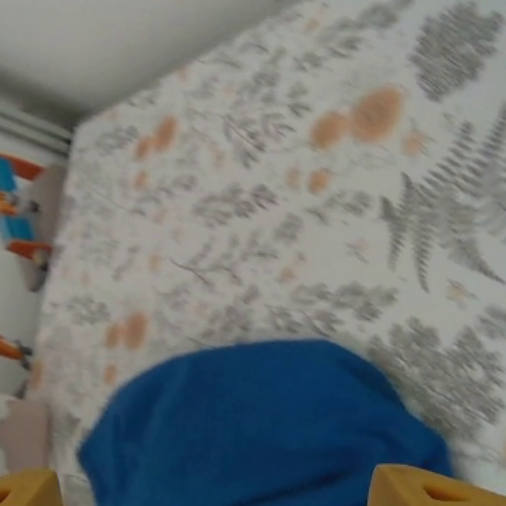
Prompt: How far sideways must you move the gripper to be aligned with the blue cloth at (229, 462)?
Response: Right 0.4 inches.

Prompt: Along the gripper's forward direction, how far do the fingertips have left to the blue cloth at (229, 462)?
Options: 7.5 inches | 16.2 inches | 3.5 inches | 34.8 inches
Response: 7.5 inches

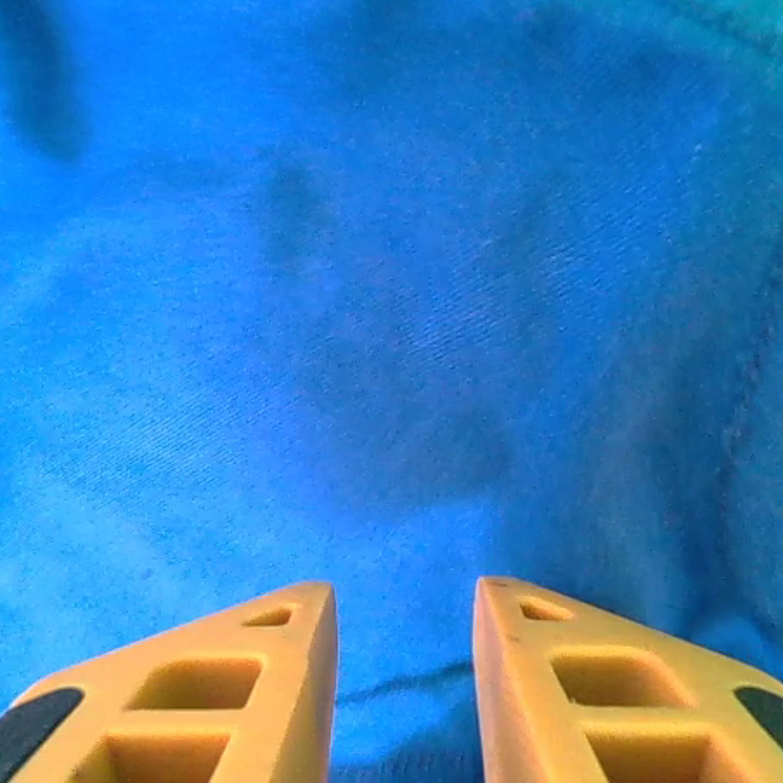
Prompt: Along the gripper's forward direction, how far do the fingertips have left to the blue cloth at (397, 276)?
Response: 0.8 inches.

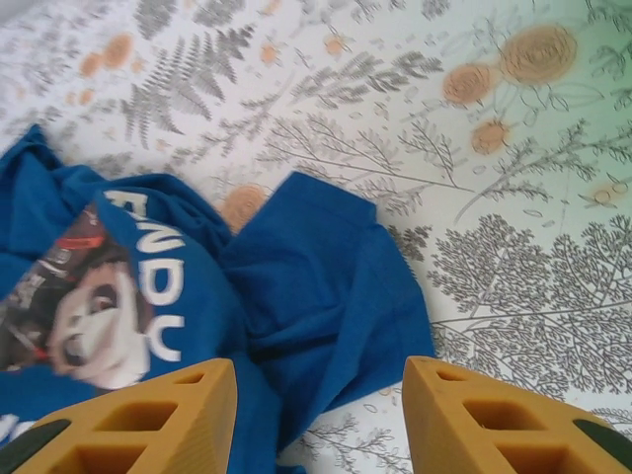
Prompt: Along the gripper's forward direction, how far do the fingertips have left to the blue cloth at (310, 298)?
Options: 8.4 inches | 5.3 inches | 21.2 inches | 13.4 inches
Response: 5.3 inches

